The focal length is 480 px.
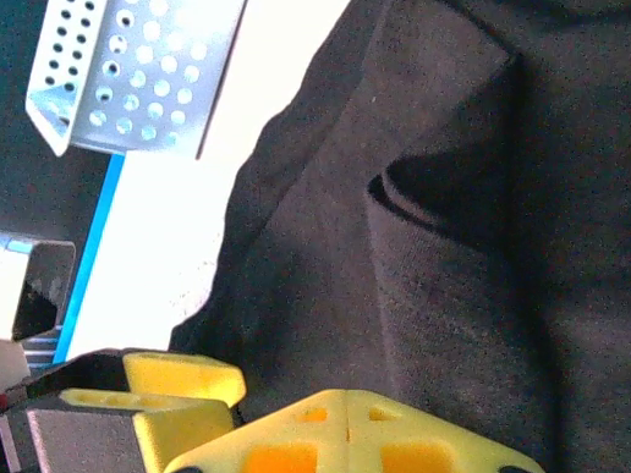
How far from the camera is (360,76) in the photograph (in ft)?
0.723

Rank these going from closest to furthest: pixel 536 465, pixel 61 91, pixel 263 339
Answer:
pixel 536 465, pixel 263 339, pixel 61 91

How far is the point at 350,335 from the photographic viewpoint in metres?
0.200

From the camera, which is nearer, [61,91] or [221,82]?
[221,82]

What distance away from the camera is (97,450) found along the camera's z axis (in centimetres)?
16.5

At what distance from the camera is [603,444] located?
122 mm

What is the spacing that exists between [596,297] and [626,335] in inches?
0.49

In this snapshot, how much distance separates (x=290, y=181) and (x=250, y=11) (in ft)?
0.450

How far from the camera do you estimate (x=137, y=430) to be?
0.544ft

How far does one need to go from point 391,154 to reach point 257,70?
5.38 inches

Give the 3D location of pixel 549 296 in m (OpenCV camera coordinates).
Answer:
(0.069, 0.018, 0.138)

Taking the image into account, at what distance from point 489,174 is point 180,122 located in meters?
0.230

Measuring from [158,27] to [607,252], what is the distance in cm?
27.0

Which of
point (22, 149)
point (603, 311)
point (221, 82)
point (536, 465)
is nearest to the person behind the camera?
point (536, 465)

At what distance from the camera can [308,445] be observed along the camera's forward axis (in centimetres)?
7.1

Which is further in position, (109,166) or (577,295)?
(109,166)

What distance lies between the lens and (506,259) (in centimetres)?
14.7

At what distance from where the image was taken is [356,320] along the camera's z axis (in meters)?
0.199

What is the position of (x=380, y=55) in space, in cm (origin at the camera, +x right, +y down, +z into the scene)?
(2.8, -7.8, 20.4)

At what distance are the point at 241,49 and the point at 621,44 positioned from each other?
0.236 m

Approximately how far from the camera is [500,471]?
6.0 centimetres

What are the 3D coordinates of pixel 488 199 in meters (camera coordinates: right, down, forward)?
(0.054, -0.011, 0.146)

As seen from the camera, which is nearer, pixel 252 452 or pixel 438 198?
pixel 252 452
